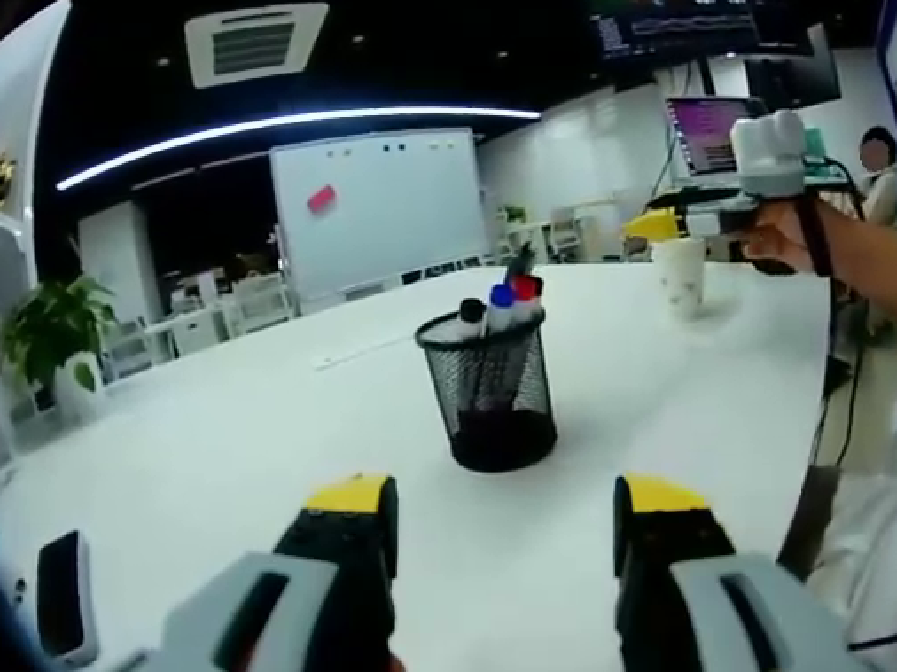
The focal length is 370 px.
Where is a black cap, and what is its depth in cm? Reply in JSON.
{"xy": [474, 309], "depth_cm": 19.9}
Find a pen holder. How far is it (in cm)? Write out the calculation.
Location: (488, 380)
Edge pixels: (437, 397), (547, 385)
Apparent size = sqrt((547 - 437)^2 + (397 - 385)^2) = 111 px
Actual size ≈ 7.2 cm
Depth = focal length * actual size / apparent size = 370 * 7.2 / 111 = 24.0 cm
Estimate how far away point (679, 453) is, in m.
0.213
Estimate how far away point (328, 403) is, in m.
0.388
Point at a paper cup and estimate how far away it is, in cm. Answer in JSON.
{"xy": [678, 257], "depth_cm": 41.9}
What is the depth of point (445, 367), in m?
0.222
